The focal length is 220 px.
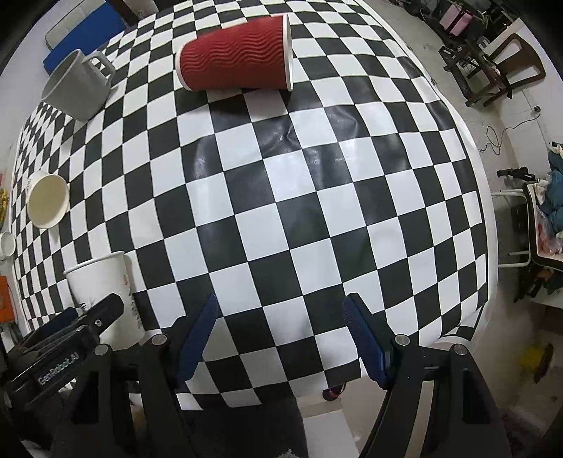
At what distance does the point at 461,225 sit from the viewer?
0.219m

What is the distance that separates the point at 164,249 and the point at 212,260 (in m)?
0.057

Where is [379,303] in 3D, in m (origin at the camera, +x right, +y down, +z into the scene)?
(0.111, 0.072, 0.218)

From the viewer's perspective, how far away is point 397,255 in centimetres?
21.8

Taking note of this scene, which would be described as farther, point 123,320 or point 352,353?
point 352,353

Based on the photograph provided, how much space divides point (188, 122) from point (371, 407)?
60.13 inches

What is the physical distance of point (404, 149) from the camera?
0.218 meters

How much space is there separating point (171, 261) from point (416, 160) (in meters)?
0.310

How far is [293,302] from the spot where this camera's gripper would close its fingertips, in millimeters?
92

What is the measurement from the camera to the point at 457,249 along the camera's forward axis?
0.719 ft

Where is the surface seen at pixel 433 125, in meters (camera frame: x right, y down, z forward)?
(0.216, -0.160, 0.217)

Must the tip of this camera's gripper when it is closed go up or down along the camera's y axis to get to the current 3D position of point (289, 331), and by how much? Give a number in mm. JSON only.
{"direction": "down", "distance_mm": 61}

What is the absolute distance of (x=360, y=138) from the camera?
8.55 inches

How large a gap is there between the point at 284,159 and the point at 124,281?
0.706ft

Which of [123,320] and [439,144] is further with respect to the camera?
[439,144]

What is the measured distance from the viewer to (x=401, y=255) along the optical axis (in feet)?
0.717

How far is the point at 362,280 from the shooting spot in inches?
8.57

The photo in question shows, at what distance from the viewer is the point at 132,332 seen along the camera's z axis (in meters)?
0.179

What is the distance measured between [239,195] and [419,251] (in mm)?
214

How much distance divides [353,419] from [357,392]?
0.229 meters

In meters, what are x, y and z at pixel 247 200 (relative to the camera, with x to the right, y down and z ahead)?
(-0.033, -0.039, 0.215)

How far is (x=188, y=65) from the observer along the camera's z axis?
153 millimetres

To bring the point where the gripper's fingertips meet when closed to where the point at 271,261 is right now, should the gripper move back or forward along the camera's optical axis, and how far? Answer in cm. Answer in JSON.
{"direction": "forward", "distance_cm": 8.6}

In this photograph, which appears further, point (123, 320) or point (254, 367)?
point (254, 367)

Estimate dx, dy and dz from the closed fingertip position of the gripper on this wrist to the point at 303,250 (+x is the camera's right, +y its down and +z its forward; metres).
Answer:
(0.022, -0.025, 0.086)
